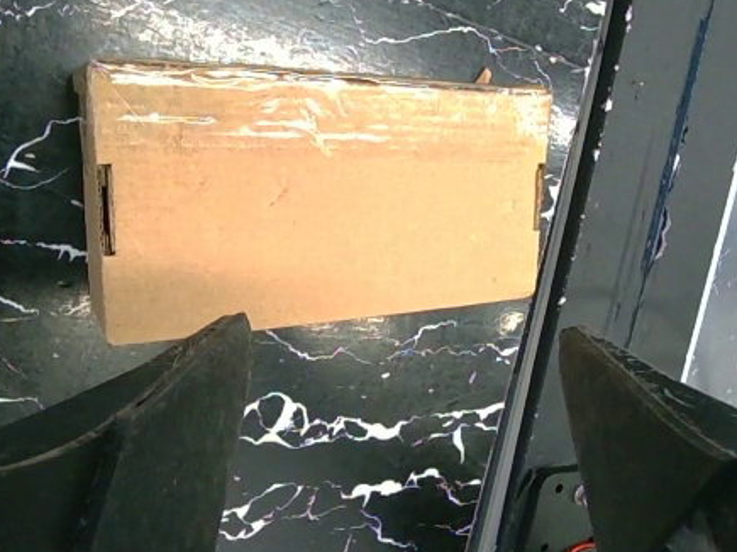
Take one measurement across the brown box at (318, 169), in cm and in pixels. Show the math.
Real size ≈ 9.3 cm
Opposite edges: (312, 73), (328, 321)
Apparent size = sqrt((328 - 312)^2 + (321 - 73)^2) = 249 px
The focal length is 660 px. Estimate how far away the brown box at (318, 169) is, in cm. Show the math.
Distance from the camera = focal length * real size / apparent size = 660 * 9.3 / 249 = 24.7 cm
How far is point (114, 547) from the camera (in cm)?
8.4
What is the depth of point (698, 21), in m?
0.388
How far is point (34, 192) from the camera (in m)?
0.245
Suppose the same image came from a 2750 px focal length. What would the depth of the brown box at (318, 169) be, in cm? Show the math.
Distance from the camera = focal length * real size / apparent size = 2750 * 9.3 / 249 = 102.7 cm
